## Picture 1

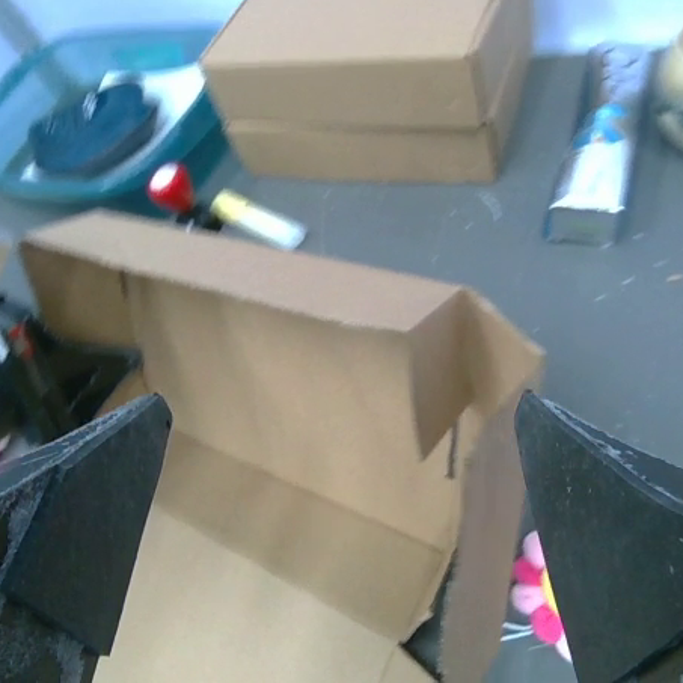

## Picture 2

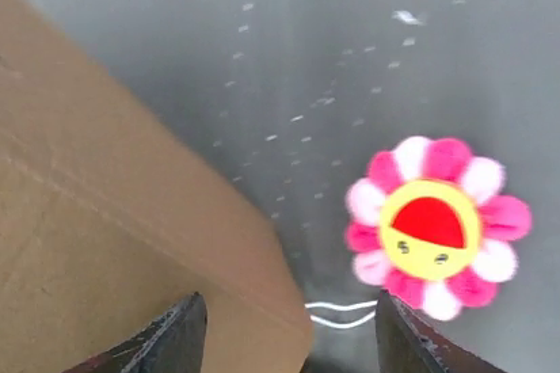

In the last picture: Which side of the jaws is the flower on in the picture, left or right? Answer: Right.
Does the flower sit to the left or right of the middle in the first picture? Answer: Right.
